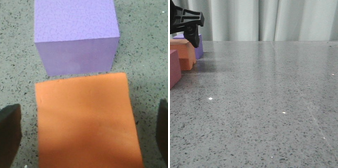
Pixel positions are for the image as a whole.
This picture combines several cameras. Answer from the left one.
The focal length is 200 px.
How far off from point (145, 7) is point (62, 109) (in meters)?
0.164

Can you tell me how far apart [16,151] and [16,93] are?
97 mm

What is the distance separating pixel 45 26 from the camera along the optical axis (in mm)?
144

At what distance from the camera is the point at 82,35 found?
0.462 ft

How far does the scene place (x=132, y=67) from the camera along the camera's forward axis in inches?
7.76

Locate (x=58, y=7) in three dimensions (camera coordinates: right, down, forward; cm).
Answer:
(-1.9, -5.8, 15.0)

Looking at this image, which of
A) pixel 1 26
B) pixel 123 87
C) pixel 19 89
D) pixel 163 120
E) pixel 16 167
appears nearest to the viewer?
pixel 163 120

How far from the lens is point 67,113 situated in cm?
12.2

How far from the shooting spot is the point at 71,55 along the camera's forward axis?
0.159 m

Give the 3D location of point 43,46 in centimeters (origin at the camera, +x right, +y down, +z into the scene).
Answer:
(-2.9, -2.7, 14.5)

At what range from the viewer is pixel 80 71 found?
0.189 metres

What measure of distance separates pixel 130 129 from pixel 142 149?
6.4 cm

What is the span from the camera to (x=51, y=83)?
130mm

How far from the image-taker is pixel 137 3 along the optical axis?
0.226 m

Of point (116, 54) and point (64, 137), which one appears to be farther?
point (116, 54)

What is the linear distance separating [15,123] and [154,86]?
13.5 cm

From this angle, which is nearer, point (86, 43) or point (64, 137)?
point (64, 137)
